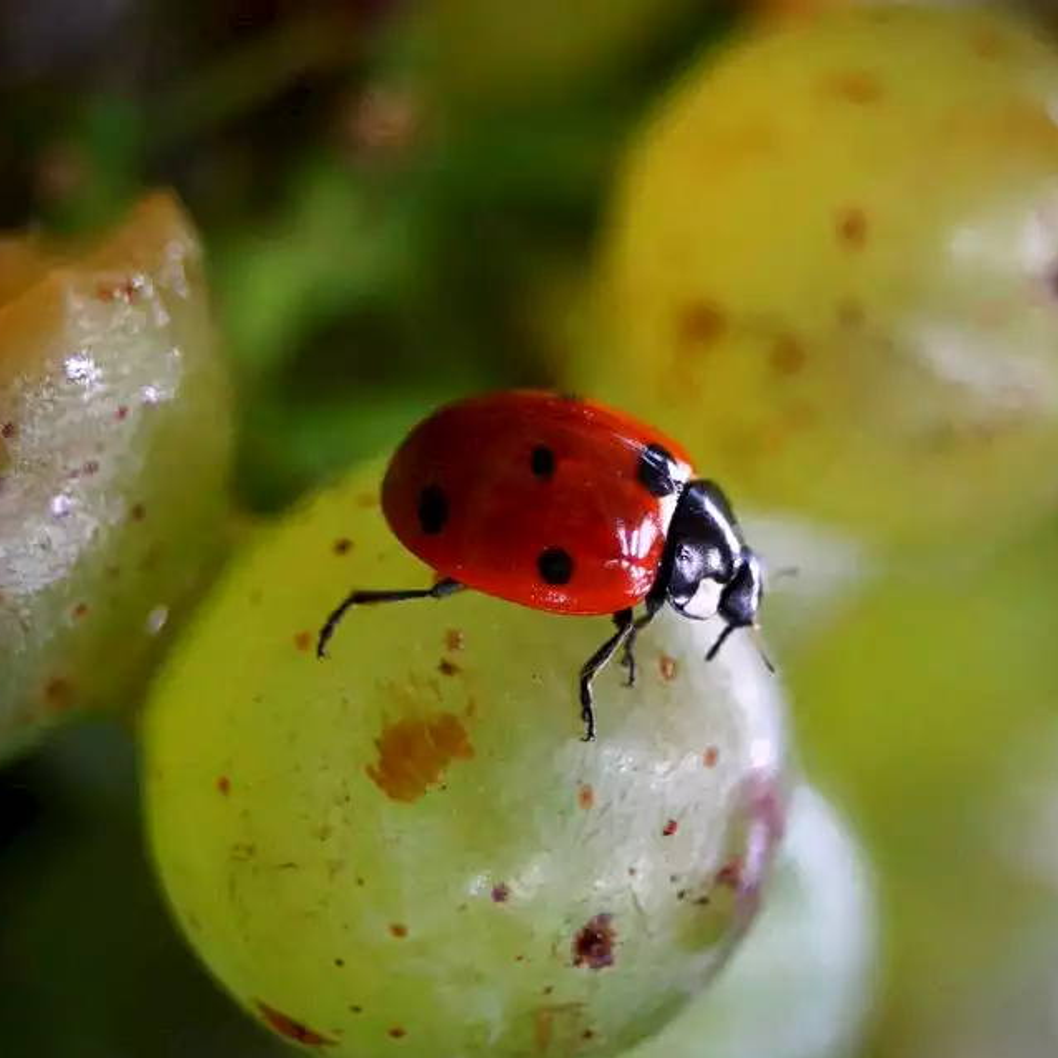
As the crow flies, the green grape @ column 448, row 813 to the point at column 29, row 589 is 1 centimetre.
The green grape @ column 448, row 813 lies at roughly 5 centimetres from the camera.
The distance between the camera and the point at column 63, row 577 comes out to 5 centimetres.
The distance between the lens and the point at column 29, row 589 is 5 centimetres.
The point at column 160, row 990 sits 6 centimetres from the camera.
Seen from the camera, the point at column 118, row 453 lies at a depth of 5 centimetres.
